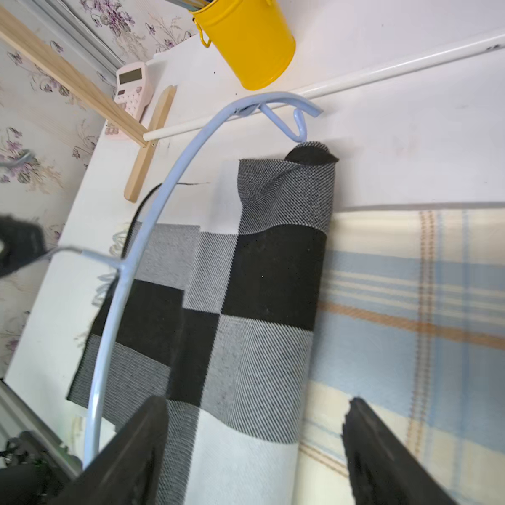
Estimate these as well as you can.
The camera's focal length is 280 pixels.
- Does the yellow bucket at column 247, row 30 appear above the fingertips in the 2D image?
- Yes.
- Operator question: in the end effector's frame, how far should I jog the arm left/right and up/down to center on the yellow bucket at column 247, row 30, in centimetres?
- It's 0.5 centimetres to the left and 15.7 centimetres up in the gripper's frame.
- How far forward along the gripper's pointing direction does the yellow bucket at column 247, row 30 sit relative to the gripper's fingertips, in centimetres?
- 34.7 centimetres more.
